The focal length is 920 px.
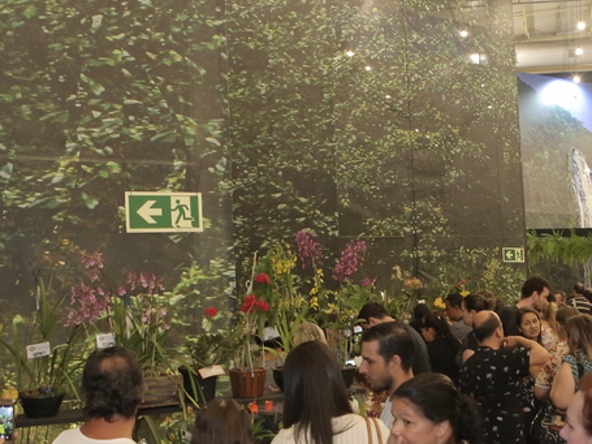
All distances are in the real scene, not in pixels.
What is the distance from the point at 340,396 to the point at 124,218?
2.85 meters

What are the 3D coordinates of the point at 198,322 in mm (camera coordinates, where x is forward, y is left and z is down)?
(5564, 564, 595)

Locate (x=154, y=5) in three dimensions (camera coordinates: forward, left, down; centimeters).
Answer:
(554, 80, -124)

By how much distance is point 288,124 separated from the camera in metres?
8.23

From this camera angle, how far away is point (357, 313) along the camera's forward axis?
22.5 feet

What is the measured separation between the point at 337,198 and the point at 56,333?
4.64 m

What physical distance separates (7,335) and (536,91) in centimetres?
1423

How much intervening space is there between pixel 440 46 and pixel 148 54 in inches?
230

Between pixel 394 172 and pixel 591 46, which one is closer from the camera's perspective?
pixel 394 172

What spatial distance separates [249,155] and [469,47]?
4096 millimetres

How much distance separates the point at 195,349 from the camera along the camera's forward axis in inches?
185

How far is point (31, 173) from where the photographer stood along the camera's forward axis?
5.17m

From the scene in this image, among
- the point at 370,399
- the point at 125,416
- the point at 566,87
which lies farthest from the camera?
the point at 566,87

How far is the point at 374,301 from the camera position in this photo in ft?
24.0

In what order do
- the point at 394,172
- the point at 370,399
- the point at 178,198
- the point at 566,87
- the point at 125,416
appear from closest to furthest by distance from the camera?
the point at 125,416
the point at 370,399
the point at 178,198
the point at 394,172
the point at 566,87

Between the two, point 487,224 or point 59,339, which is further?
point 487,224

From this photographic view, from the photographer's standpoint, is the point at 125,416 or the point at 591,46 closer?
the point at 125,416

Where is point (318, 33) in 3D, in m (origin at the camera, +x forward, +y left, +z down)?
(8.29, -0.21, -1.67)

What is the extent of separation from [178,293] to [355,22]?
530 cm

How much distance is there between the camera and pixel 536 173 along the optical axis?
1716 cm

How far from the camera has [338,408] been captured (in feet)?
9.10

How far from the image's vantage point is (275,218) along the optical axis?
27.1 ft

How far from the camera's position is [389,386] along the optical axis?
10.4 feet
